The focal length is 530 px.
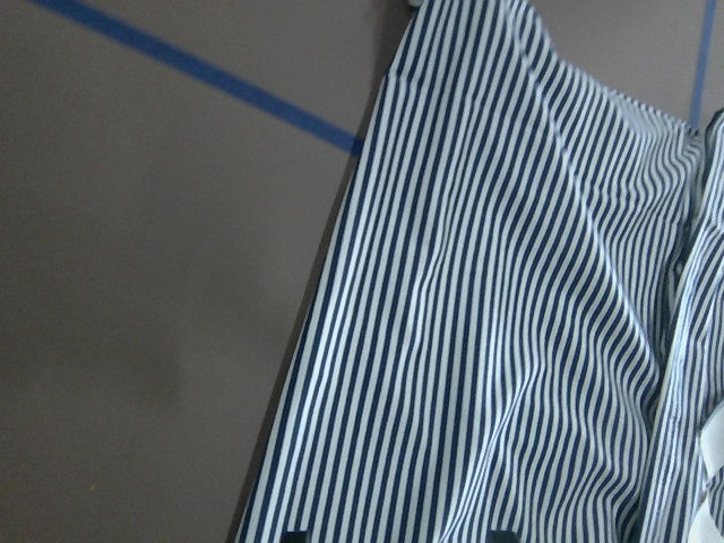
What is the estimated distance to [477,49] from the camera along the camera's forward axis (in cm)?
28.4

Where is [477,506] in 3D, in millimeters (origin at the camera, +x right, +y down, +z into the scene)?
(59, 119, 271)

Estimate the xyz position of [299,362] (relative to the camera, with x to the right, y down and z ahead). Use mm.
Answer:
(-29, 40, 239)

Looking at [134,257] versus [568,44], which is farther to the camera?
[568,44]

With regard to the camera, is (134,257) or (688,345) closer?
(134,257)

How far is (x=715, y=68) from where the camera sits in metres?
0.378

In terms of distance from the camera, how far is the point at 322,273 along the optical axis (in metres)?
0.247

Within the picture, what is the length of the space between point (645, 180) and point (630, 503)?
0.650 ft

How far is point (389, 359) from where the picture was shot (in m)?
0.259

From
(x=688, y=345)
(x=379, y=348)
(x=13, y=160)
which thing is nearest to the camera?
(x=13, y=160)

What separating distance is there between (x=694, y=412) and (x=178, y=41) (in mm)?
371

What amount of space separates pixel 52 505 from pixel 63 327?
0.067 m

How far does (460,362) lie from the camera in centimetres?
27.7

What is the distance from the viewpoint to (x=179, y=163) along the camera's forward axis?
0.745 ft

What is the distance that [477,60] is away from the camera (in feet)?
0.934

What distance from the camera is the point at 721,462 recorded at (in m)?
0.348

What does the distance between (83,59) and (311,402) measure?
17.5 centimetres

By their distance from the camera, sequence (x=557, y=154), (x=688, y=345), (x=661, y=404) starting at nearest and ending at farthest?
(x=557, y=154), (x=661, y=404), (x=688, y=345)

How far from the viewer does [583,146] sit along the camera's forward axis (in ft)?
1.041

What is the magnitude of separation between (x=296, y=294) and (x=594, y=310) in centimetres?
18.4

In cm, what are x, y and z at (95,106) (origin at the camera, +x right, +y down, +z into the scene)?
(-11.0, -6.9, 21.7)

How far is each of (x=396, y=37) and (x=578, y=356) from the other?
208 mm

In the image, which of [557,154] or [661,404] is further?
[661,404]
